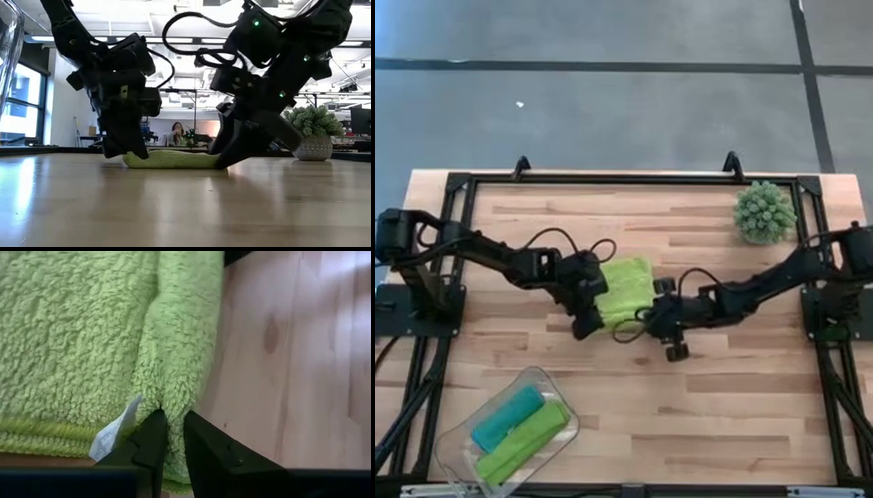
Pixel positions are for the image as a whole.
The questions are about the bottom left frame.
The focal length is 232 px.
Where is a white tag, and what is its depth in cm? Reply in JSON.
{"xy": [115, 434], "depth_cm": 9.1}
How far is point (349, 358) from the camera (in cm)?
26.5
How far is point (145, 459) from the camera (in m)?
0.062
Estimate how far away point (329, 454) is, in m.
0.222
